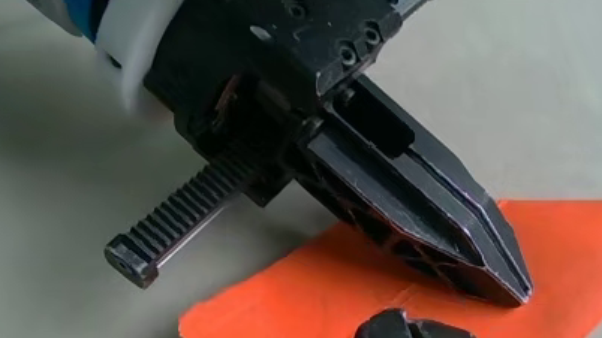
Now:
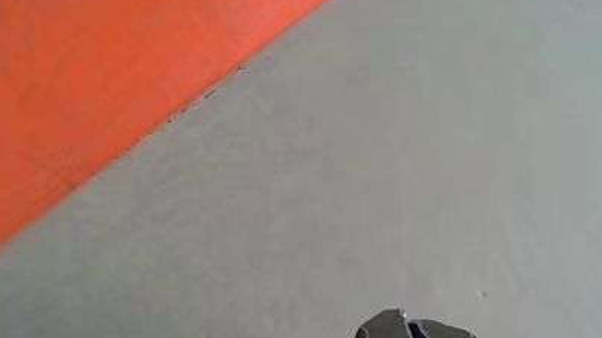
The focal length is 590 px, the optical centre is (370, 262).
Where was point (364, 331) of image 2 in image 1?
on the gripper
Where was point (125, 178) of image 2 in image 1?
out of view
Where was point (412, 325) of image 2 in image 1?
on the gripper
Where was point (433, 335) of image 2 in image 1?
on the gripper
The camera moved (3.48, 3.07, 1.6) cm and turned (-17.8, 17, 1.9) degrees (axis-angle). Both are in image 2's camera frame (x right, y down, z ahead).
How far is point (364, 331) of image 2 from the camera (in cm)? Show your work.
In image 1: it moves with the camera, so can't triangulate
Estimated depth ≈ 8.2 cm
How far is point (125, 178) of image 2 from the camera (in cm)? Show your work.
In image 1: out of view, so can't triangulate
Estimated depth ≈ 13.0 cm
